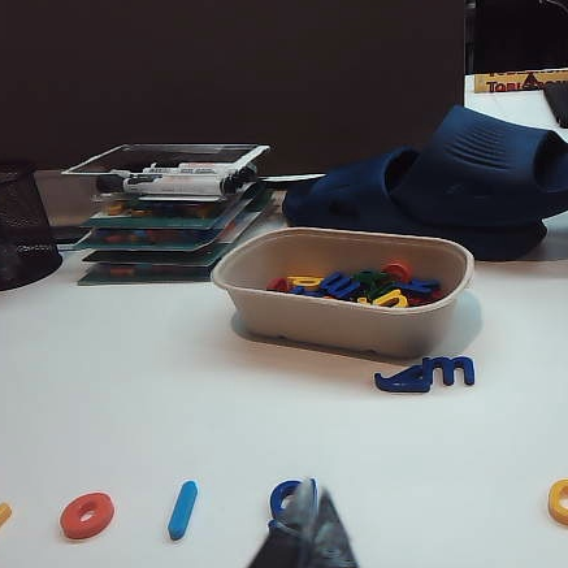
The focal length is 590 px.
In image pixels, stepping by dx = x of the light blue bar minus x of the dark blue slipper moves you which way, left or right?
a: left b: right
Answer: a
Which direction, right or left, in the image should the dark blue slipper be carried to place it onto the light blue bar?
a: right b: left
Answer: b
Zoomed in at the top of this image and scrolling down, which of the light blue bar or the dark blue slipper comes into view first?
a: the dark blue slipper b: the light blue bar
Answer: a
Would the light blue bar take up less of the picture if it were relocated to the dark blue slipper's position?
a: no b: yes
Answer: b
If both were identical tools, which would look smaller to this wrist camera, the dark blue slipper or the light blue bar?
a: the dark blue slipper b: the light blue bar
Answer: a
